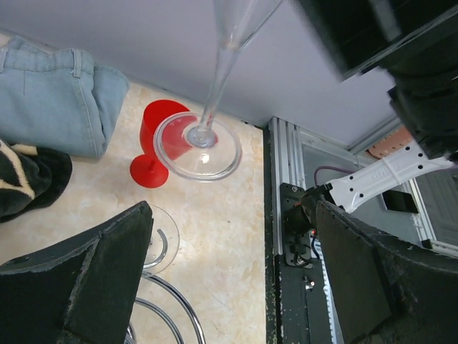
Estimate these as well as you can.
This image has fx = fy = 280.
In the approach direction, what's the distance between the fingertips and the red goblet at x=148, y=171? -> 26.8 centimeters more.
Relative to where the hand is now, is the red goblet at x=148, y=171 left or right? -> Left, as far as I can tell.
